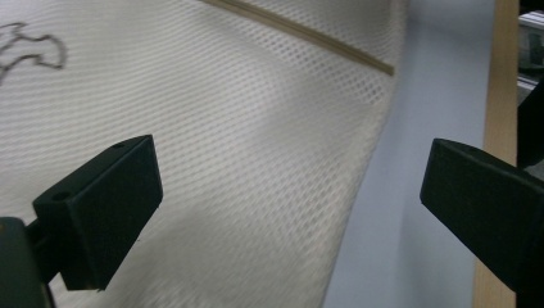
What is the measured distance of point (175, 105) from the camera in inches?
5.63

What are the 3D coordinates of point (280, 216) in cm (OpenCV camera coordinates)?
(0.4, 2.7, 12.0)

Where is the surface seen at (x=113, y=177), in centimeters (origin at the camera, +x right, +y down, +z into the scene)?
(-3.7, 0.6, 6.5)

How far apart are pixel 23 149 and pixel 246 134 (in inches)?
3.97

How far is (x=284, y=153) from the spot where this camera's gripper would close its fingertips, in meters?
0.025

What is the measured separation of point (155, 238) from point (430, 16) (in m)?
0.239

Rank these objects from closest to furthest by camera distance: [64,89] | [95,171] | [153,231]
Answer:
[95,171] → [153,231] → [64,89]

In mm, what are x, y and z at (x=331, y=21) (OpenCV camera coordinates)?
(39, -86, 179)

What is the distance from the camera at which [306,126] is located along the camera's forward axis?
145mm

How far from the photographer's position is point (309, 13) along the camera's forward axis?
180 millimetres

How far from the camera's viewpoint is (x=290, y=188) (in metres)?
0.127

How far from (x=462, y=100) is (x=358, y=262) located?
127 mm

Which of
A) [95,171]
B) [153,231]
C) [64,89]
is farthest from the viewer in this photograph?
[64,89]

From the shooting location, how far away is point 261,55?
0.520 feet

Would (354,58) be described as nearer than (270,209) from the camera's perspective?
No

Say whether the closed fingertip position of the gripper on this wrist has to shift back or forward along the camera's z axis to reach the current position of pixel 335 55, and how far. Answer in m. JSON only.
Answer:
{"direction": "forward", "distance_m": 0.047}

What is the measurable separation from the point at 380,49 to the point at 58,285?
0.627 feet

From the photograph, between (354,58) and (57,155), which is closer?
(57,155)

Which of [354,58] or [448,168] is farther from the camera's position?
[354,58]

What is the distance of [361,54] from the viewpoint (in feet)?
0.539

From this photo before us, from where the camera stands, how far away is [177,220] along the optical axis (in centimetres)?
11.4

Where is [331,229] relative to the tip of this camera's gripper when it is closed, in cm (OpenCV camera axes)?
(1.5, 2.6, 0.7)

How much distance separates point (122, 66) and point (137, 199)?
10.5cm

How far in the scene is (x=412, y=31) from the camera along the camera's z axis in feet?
0.654

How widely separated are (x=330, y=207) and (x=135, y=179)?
8.2cm

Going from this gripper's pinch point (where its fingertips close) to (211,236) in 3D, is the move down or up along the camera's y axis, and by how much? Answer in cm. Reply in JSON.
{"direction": "down", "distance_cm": 2.7}

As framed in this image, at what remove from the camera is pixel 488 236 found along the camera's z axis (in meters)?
0.071
